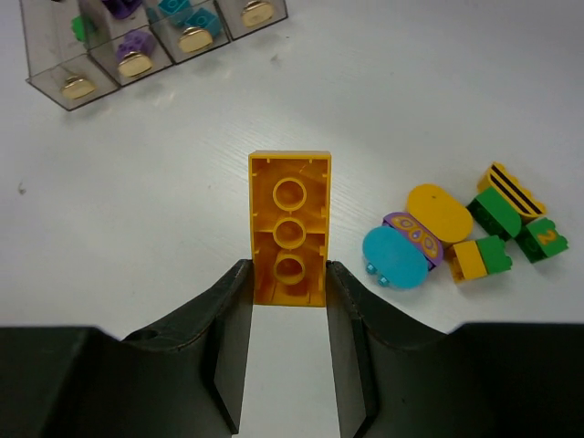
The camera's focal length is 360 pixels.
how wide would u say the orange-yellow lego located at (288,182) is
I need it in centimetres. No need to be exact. 3 centimetres
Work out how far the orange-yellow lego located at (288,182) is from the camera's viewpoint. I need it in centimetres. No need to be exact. 14 centimetres
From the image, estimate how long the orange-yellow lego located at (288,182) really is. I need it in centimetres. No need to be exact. 6 centimetres
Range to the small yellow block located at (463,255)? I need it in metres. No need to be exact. 0.31 metres
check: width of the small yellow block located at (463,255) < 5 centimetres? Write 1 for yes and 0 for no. 1
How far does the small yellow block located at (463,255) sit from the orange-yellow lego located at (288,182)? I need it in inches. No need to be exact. 9 inches
